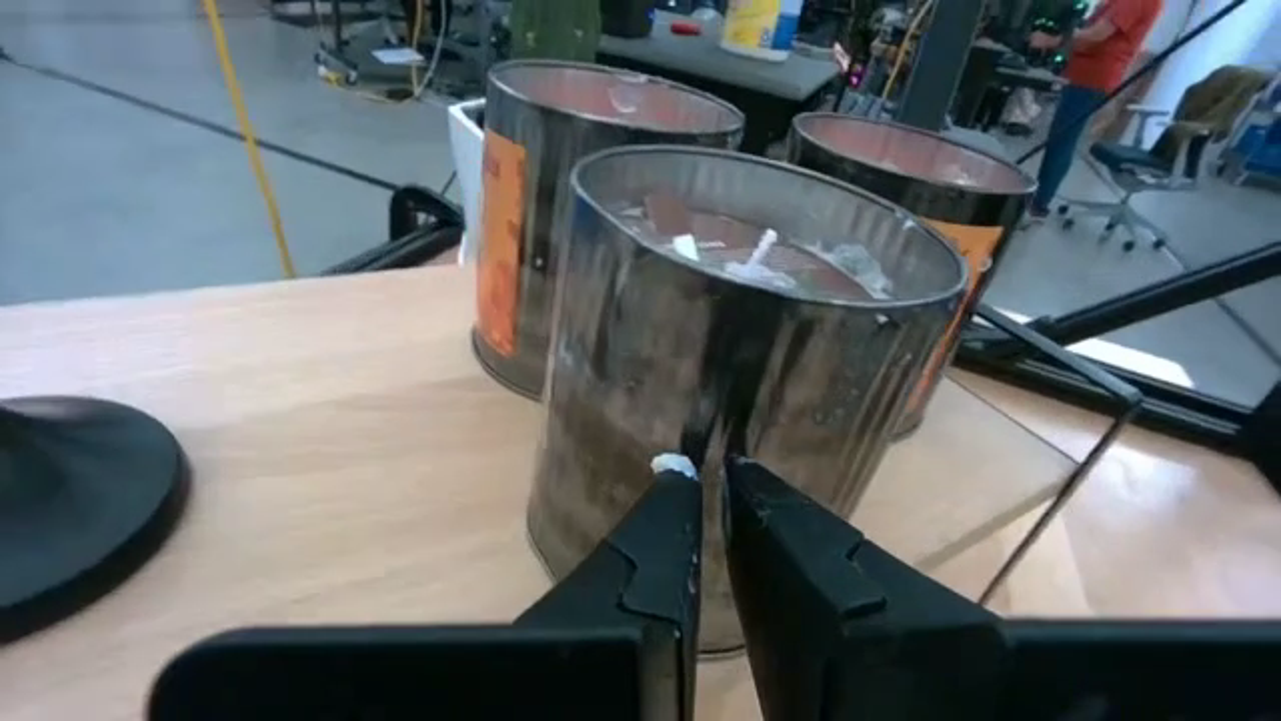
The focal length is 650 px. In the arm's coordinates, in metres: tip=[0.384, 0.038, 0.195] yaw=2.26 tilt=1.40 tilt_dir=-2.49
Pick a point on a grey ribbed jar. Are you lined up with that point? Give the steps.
Grey ribbed jar: at (731, 351)
Where the gripper would land if lowered vertically: (705, 480)
Error right in the picture ≈ -0.002 m
Error up in the picture ≈ 0.001 m
Picture right, in the arm's axes = (cos(yaw), sin(yaw)) = (cos(2.26), sin(2.26)) = (-0.636, 0.772)
Picture up, in the arm's axes = (-sin(yaw), cos(yaw)) = (-0.772, -0.636)
Move = error right · picture right + error up · picture up = -0.002 · (-0.636, 0.772) + 0.001 · (-0.772, -0.636) = (0.001, -0.002) m
Target = tip + move = (0.384, 0.038) + (0.001, -0.002) = (0.385, 0.036) m
Length of the move = √(0.001² + (-0.002)²) = 0.002 m
Lined up (within 0.02 m)? 0.002 < 0.02, so yes
